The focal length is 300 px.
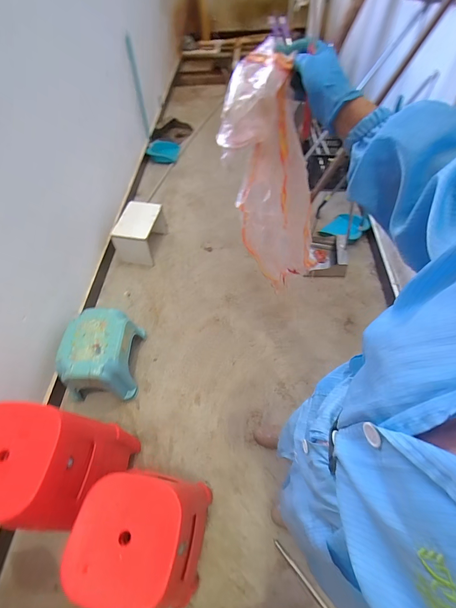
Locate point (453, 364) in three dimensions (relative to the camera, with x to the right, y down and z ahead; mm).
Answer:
(154, 41, 206)

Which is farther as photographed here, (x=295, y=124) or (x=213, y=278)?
(x=213, y=278)

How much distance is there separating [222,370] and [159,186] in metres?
1.626

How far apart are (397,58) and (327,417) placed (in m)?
1.758

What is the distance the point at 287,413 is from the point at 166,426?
1.699ft

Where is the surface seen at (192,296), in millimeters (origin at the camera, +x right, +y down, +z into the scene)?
(-195, -44, 1674)

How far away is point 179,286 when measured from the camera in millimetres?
1721

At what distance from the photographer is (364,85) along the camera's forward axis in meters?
1.534

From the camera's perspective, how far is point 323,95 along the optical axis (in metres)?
0.423

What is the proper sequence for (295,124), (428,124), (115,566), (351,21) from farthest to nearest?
(351,21) → (115,566) → (295,124) → (428,124)

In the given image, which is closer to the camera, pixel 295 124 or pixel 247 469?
pixel 295 124

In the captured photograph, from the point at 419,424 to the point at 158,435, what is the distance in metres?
1.222

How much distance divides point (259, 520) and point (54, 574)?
2.386ft

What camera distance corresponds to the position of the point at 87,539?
70.4cm

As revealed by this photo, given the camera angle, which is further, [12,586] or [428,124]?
[12,586]

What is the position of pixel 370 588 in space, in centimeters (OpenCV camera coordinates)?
(11.5, 23.0, 24.4)

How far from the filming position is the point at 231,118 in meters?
0.527

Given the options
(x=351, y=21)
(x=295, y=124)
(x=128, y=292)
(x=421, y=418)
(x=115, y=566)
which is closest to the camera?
(x=421, y=418)

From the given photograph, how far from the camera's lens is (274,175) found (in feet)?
2.248

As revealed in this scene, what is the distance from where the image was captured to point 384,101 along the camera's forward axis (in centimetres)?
125.1

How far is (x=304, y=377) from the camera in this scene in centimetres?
137.6

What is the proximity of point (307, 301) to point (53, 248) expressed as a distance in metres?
1.785

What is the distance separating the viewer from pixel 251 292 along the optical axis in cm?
168.1
